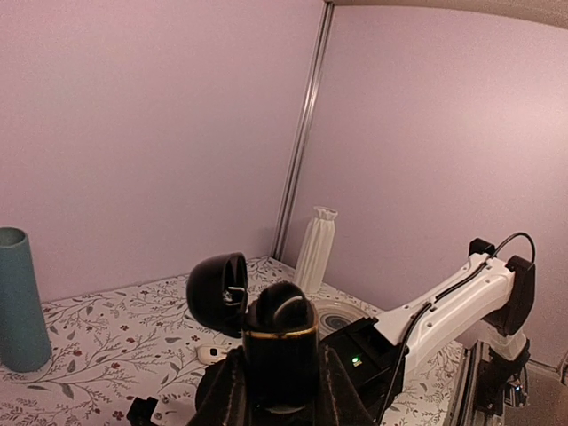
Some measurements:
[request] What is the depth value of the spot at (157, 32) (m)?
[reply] about 0.526 m
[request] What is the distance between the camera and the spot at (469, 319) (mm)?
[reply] about 265 mm
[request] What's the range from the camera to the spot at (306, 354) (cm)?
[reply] about 7.5 cm
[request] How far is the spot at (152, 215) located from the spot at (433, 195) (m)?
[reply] about 0.724 m
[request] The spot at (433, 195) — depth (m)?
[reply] about 0.756 m
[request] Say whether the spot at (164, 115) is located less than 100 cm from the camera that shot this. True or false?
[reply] true
